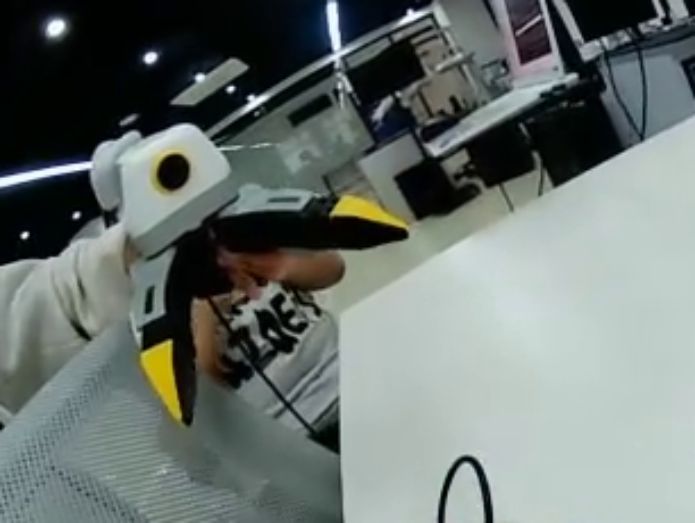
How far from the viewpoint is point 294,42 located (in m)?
5.110

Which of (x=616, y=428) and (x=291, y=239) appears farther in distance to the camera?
(x=291, y=239)

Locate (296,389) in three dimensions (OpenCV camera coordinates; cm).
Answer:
(-9.1, 21.1, 78.6)

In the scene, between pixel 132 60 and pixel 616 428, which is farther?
pixel 132 60

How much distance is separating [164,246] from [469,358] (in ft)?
0.761

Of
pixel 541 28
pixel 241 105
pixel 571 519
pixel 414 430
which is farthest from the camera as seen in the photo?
pixel 241 105

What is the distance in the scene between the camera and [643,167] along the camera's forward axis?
48.4cm

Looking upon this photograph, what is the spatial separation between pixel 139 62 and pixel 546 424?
4539mm

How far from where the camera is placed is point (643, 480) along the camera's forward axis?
0.538 feet

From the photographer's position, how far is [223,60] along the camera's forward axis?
4.725m

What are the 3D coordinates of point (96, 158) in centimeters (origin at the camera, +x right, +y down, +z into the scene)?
(-16.8, -6.8, 28.0)

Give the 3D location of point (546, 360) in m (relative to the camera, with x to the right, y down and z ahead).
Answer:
(0.128, 0.064, 0.287)

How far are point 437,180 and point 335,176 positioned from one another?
1.501 m

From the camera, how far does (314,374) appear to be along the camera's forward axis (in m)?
0.798

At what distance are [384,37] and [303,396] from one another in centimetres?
517.3

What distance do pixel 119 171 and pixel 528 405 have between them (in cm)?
28.9

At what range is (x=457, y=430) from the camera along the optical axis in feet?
0.914

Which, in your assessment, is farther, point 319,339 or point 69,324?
point 319,339

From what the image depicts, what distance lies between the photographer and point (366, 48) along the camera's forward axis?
17.085 feet

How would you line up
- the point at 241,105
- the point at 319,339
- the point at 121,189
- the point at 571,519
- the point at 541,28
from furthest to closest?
the point at 241,105 > the point at 319,339 > the point at 541,28 > the point at 121,189 > the point at 571,519

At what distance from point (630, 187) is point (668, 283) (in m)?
0.220

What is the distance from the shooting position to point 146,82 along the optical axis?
13.868 feet

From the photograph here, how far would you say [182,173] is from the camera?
28.6 centimetres
